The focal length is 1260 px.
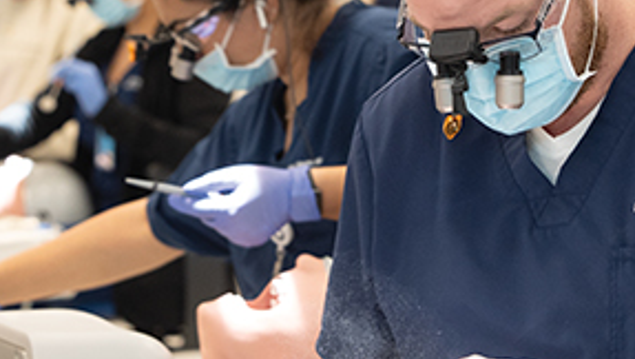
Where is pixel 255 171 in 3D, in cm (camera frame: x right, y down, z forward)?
(-9, -1, 188)

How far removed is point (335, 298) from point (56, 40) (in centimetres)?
297

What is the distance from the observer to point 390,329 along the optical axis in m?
1.50

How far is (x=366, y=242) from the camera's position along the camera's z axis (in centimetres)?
153

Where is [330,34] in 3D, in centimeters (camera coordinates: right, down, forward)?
(2, -24, 207)

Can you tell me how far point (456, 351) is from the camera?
140cm

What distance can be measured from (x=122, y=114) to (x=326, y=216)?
1544 millimetres

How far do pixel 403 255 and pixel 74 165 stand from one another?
2.57m

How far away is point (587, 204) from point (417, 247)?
0.21 meters

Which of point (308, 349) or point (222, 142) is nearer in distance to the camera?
point (308, 349)

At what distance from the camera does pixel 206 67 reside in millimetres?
2115

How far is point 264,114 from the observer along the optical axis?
2149 mm

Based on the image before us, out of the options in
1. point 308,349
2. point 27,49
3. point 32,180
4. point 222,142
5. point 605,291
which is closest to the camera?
point 605,291

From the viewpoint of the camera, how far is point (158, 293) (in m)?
3.10

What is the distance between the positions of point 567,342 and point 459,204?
0.21 meters

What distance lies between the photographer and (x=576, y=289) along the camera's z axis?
1319mm

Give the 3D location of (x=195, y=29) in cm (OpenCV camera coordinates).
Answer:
(-20, -24, 205)

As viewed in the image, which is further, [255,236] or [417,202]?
[255,236]

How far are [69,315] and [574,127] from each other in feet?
2.04

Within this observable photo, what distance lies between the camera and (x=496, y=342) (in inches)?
53.5

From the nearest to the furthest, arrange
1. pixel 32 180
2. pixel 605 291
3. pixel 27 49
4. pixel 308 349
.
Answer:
1. pixel 605 291
2. pixel 308 349
3. pixel 32 180
4. pixel 27 49

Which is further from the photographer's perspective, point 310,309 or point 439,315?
point 310,309

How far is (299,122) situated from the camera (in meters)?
2.08
